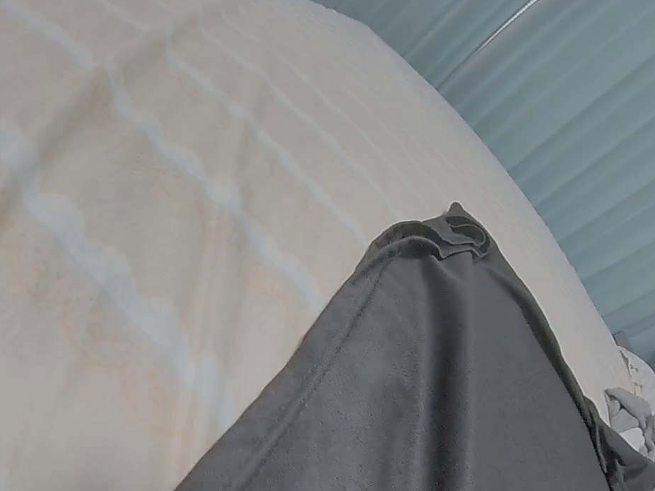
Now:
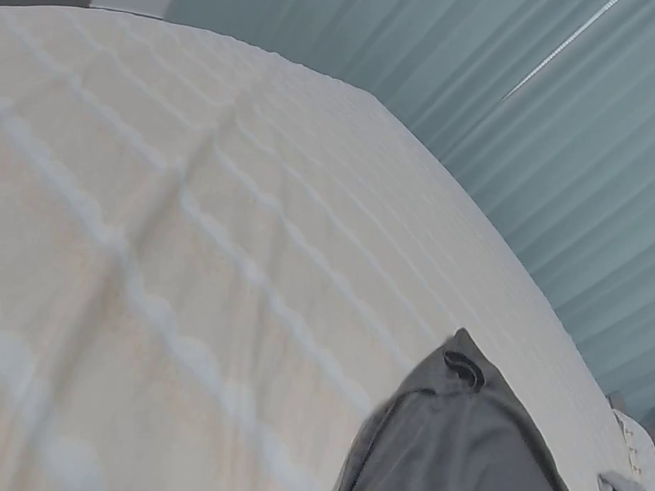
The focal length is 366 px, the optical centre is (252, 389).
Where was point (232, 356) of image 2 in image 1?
[217, 161]
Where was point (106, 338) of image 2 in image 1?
[93, 129]
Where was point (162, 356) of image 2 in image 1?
[148, 148]
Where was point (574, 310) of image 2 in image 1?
[575, 247]
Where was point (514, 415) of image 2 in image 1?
[516, 293]
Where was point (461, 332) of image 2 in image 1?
[455, 206]
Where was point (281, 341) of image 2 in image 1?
[268, 162]
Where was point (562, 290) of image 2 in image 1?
[563, 225]
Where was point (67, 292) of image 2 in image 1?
[58, 98]
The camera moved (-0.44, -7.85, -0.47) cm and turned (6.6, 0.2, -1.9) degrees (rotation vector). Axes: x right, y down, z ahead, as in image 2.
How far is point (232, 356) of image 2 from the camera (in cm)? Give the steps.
Same point in image 1: (217, 161)
Lens distortion: too large to triangulate
Depth by eye ≈ 18.2 cm
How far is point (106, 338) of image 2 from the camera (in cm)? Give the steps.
Same point in image 1: (93, 129)
Lens distortion: too large to triangulate
Depth by eye ≈ 14.9 cm
